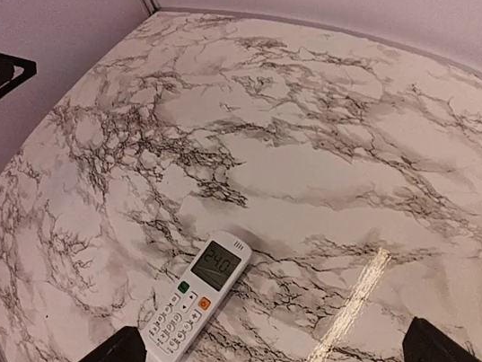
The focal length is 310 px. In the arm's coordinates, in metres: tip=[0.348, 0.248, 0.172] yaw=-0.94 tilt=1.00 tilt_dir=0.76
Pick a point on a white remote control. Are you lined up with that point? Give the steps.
White remote control: pixel (207, 280)
Spot straight below the gripper: (314, 346)
Offset right in the image ~ -0.091 m
Offset up in the image ~ 0.060 m
Image right, in the arm's axes = (cos(yaw), sin(yaw)) = (cos(-0.94), sin(-0.94)) = (0.590, -0.808)
Image up, in the arm's axes = (-sin(yaw), cos(yaw)) = (0.808, 0.590)
Move = offset right * image right + offset up * image up = -0.091 * (0.590, -0.808) + 0.060 * (0.808, 0.590) = (-0.005, 0.109) m
New position = tip + move = (0.348, 0.248) + (-0.005, 0.109) = (0.343, 0.357) m
Distance to move = sqrt((-0.005)**2 + 0.109**2) = 0.109 m
Lined up (within 0.02 m)? 0.109 >= 0.02, so no
